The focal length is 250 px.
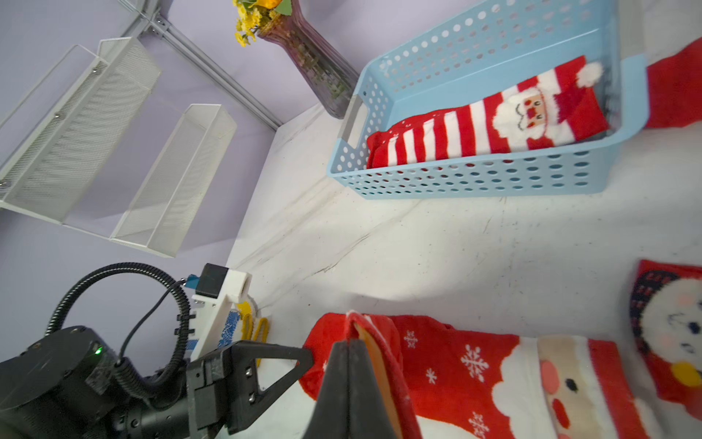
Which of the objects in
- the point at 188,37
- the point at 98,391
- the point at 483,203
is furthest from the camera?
the point at 188,37

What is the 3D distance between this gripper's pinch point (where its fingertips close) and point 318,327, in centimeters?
20.7

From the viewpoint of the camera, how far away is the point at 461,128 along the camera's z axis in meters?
0.291

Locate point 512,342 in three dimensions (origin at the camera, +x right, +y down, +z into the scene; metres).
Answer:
(0.140, 0.100, 0.207)

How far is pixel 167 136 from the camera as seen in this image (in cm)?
59.8

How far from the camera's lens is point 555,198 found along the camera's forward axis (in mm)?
235

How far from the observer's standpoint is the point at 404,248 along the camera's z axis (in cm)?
32.0

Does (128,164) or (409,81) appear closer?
(409,81)

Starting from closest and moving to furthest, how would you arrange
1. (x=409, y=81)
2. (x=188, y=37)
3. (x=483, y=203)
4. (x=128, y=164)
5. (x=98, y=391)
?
(x=98, y=391), (x=483, y=203), (x=409, y=81), (x=128, y=164), (x=188, y=37)

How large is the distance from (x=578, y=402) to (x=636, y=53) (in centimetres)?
22.7

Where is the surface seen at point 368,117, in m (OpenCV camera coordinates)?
(0.036, -0.150, 0.409)

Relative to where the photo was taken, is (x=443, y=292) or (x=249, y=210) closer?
(x=443, y=292)

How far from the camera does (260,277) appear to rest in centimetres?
51.6

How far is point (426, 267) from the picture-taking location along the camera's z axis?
290 mm

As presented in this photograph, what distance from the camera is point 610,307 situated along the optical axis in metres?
0.186

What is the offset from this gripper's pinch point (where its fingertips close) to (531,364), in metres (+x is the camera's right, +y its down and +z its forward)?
(0.145, 0.058, 0.097)

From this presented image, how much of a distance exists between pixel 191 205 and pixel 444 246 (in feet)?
1.628

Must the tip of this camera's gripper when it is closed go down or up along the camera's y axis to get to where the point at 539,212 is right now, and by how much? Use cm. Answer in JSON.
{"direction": "up", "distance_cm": 5.3}

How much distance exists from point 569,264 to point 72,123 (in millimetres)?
687

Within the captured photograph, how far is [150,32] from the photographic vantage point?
1.939 feet

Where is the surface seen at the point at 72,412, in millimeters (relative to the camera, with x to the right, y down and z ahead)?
(-207, 140, 187)

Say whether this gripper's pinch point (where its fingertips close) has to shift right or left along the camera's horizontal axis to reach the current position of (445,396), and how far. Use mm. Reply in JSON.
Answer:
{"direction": "right", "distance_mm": 89}

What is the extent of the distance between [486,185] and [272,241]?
0.430m

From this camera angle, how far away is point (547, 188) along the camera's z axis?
228 millimetres

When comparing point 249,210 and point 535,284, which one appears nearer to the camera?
point 535,284

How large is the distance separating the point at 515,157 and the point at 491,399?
183mm

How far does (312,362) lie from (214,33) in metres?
0.717
